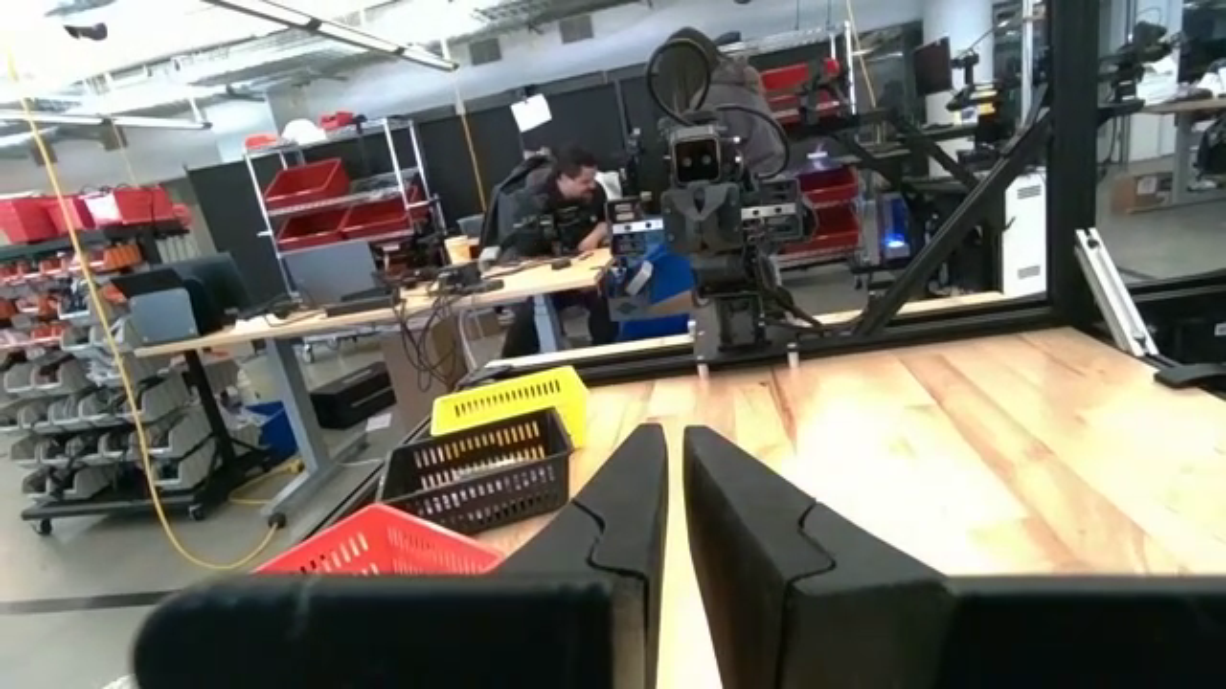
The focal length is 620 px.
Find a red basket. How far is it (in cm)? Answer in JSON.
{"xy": [313, 182], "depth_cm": 441.1}
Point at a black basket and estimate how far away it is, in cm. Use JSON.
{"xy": [474, 479], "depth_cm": 47.2}
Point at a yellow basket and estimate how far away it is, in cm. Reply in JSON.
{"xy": [560, 379], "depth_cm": 68.5}
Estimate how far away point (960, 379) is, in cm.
60.5
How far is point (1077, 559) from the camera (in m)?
0.347
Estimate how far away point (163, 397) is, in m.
2.564
